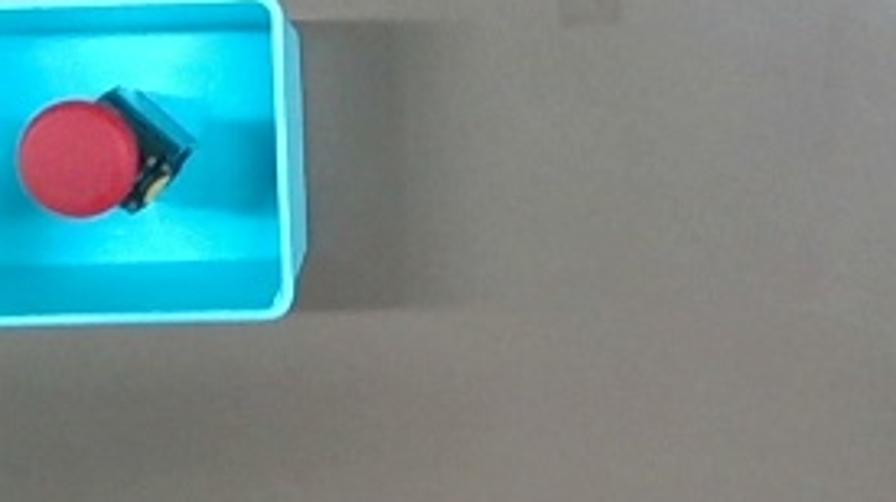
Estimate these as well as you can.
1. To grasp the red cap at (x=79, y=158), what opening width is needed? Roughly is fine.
37 mm
